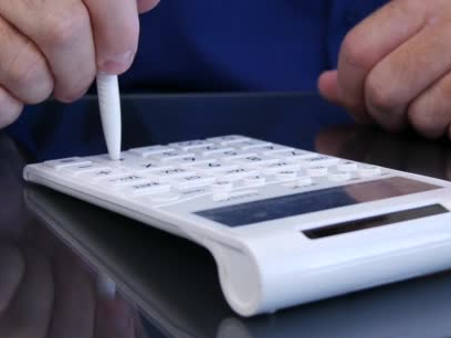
The physical length of the calculator keypad at (212,171) comes to roughly 133 mm.
Edge to edge, the white pen at (111,113) spans 9 mm.
Measured end to end, the gray calculator key at (191,145) is approximately 21 mm.
Measured along its longest side, the calculator display screen at (315,201) is about 82 mm.
Comparing how far the calculator keypad at (212,171) and the white calculator at (290,214) are from the camera, the nearer is the white calculator.
The calculator's curved base at (345,273) has a depth from the camera of 403 mm.
The white pen at (111,113) sits 566 mm from the camera.
